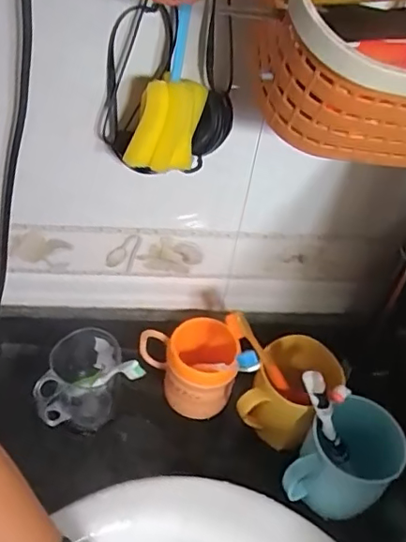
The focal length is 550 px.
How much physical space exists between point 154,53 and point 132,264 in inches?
9.52

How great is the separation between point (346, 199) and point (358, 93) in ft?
0.859

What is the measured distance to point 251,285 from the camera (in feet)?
2.060

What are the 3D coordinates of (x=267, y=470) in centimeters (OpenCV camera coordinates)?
(6.7, 20.6, 59.4)

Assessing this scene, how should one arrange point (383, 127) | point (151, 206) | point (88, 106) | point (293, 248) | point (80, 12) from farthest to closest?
point (293, 248)
point (151, 206)
point (88, 106)
point (80, 12)
point (383, 127)

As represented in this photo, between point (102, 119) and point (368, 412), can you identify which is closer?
point (102, 119)

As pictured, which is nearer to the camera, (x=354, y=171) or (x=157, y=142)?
(x=157, y=142)

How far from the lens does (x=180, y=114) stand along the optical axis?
40.2 cm

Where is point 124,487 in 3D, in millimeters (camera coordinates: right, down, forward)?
(-77, 209, 551)

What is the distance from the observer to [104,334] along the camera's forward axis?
1.920ft

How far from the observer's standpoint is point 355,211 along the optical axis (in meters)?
0.537

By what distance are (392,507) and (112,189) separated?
41.5 centimetres

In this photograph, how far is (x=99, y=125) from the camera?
0.456 metres

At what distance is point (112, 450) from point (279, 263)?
0.880 ft

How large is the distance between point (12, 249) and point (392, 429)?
16.09 inches

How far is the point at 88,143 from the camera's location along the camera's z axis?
46.9 cm

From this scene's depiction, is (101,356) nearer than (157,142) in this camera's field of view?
No

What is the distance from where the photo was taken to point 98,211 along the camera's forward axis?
1.707 ft

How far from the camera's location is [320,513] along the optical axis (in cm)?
56.5

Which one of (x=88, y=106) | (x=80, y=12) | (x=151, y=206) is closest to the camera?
(x=80, y=12)

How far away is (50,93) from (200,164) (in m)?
0.140

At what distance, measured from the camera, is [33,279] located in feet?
1.949

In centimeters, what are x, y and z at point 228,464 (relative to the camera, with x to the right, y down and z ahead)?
(2.6, 20.2, 59.7)
